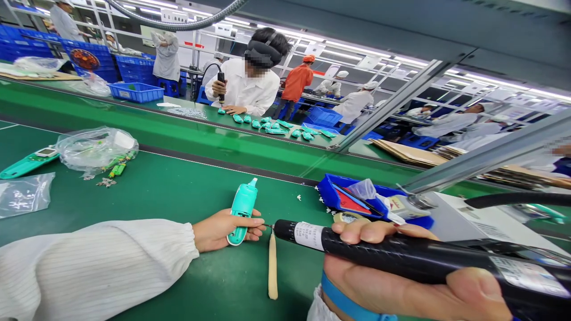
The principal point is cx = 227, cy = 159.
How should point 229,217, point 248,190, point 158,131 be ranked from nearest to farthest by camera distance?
point 229,217 < point 248,190 < point 158,131

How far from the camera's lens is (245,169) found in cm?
41.7

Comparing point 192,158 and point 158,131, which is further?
point 158,131

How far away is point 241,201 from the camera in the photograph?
10.39 inches

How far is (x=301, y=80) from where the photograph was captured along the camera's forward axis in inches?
103.25

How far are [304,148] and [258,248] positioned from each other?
69.3 centimetres

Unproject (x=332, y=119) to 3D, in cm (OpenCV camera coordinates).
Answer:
(203.3, -102.1, 273.0)

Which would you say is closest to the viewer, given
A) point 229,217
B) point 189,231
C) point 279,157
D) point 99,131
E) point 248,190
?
point 189,231

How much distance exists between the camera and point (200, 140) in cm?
93.8

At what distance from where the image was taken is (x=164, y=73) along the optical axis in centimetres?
242.6

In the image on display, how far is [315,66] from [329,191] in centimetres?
355.2

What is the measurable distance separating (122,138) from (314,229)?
0.423 meters

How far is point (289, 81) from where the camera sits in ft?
9.019

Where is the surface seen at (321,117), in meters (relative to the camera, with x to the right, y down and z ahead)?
(1.784, -1.062, 2.683)

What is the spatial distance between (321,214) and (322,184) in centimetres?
11.0

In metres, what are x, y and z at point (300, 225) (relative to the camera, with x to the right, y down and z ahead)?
(0.095, 0.116, 0.184)

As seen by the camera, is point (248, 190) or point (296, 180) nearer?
point (248, 190)

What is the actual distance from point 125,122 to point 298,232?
2.895ft

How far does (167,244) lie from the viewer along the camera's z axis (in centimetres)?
17.6

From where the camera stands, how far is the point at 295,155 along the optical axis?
31.89 inches

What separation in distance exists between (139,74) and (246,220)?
3.193 meters

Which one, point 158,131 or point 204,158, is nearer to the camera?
point 204,158

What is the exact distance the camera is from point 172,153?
41.8 centimetres
